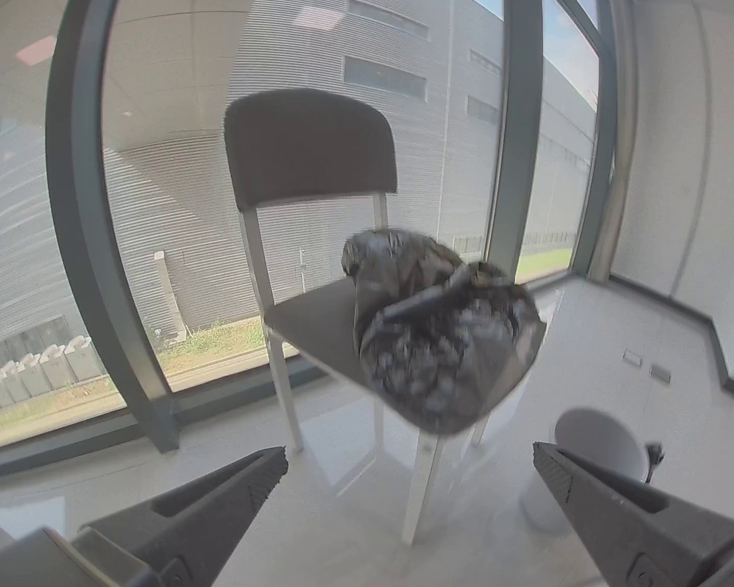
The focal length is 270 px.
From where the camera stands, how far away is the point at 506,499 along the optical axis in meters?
0.46

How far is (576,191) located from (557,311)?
1.06m

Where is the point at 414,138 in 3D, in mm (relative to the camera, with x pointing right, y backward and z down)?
(152, -854, -547)

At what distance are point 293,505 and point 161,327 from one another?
0.59 m

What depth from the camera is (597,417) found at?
0.42 meters

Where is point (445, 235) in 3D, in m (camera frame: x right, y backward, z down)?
(0.330, -1.093, -0.251)

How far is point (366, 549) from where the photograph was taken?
392 millimetres

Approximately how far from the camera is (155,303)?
0.63 meters

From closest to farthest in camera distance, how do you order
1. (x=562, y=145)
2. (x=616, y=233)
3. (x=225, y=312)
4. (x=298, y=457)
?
1. (x=298, y=457)
2. (x=225, y=312)
3. (x=562, y=145)
4. (x=616, y=233)

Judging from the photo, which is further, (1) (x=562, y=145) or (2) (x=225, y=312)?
(1) (x=562, y=145)

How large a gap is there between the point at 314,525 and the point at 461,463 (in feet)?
1.28

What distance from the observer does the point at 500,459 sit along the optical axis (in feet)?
1.86

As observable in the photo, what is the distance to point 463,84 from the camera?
854mm

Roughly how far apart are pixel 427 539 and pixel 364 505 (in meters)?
0.16

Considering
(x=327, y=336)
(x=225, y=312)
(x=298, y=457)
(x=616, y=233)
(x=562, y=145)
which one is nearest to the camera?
(x=327, y=336)

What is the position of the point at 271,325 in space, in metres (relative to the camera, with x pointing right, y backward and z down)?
(-0.159, -0.430, 0.051)

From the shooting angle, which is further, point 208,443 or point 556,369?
point 556,369

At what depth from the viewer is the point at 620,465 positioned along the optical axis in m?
0.33

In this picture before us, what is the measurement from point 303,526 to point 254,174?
0.68 meters

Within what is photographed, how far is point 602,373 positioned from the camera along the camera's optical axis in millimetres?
827

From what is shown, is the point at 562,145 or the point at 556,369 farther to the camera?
the point at 562,145

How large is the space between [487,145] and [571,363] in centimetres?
103.3

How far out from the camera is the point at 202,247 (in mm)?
662
